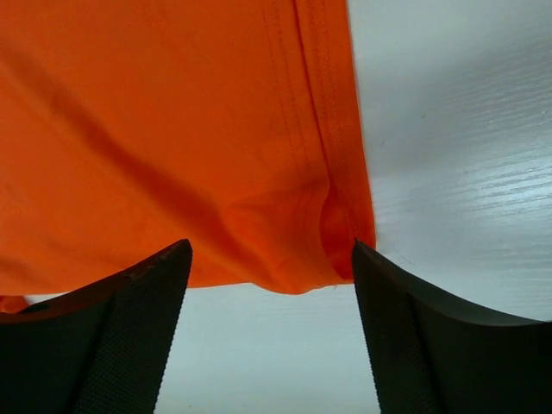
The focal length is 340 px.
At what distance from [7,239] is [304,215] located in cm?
26.8

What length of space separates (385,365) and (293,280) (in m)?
0.114

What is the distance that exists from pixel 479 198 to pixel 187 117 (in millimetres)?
163

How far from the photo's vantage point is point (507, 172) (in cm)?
16.0

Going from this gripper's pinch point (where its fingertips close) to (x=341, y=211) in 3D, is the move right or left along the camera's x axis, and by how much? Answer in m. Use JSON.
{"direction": "right", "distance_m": 0.039}

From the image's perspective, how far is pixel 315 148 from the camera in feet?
0.596

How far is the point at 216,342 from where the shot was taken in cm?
27.8

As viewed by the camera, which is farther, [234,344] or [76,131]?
[234,344]

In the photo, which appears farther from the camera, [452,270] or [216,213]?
[216,213]

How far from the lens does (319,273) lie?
0.675 feet

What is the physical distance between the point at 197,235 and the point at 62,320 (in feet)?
0.528

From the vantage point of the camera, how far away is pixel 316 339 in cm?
24.4

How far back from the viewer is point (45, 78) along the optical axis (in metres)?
0.209

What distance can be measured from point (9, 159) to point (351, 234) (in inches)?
10.01

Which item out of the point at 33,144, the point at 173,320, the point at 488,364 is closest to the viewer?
the point at 488,364

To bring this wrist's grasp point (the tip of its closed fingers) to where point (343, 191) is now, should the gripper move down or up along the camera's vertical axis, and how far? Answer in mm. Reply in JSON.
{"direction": "up", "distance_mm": 26}

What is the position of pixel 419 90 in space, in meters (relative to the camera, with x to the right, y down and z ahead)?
(0.063, -0.053, 0.157)

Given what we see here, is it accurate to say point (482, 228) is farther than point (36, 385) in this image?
Yes

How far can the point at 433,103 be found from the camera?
0.158 metres

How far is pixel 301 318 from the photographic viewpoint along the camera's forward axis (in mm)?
239

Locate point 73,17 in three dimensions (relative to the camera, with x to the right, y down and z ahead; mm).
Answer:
(-118, -105, 188)

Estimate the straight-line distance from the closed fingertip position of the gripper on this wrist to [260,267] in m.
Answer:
0.074

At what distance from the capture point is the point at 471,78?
0.149 m

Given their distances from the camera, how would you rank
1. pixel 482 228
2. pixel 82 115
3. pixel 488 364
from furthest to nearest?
pixel 82 115, pixel 482 228, pixel 488 364

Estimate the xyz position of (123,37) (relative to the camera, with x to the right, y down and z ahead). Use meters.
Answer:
(-0.088, -0.092, 0.185)

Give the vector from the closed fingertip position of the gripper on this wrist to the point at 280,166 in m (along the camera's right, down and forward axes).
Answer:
(0.004, -0.040, 0.042)

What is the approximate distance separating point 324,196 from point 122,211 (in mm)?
145
